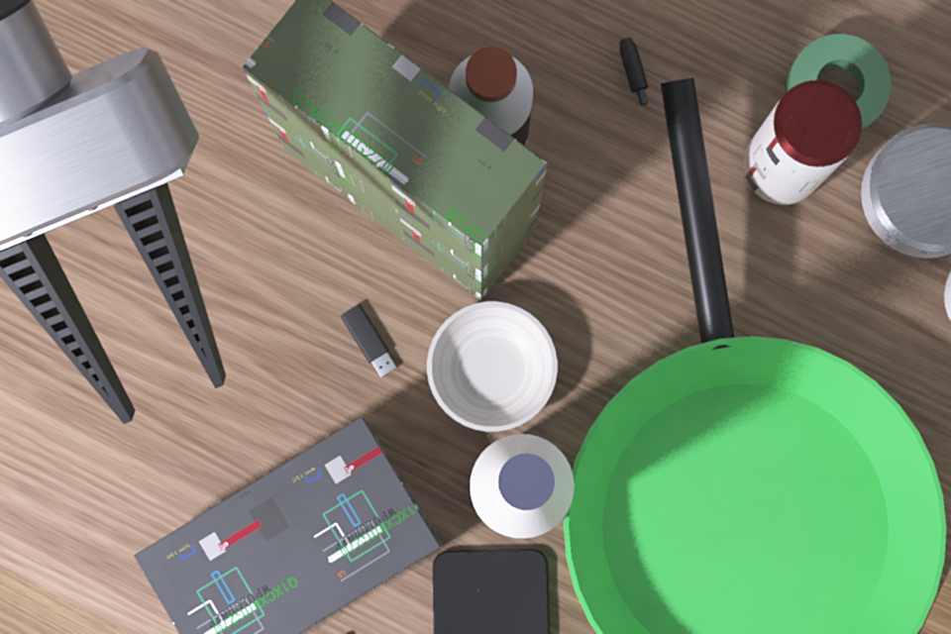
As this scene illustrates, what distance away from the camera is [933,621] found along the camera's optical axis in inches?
73.14

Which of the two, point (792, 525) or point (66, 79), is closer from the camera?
point (66, 79)

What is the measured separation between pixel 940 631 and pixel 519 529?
966 mm

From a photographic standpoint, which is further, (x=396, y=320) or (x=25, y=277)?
(x=396, y=320)

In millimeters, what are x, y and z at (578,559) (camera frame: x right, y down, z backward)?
(65, 153, -1138)

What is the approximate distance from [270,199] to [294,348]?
0.101 m

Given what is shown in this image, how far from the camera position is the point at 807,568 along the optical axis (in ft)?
3.842

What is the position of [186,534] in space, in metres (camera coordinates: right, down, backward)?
(-0.179, 0.135, -1.117)

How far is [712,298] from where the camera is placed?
1.146 meters

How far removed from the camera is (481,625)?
1163mm

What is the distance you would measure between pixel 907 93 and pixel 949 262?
11.7cm

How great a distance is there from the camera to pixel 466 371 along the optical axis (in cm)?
118.6

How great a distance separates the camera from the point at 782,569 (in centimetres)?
117.1

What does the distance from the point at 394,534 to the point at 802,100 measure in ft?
1.187

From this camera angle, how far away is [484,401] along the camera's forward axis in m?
1.184

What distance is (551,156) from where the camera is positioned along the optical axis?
1.207 meters
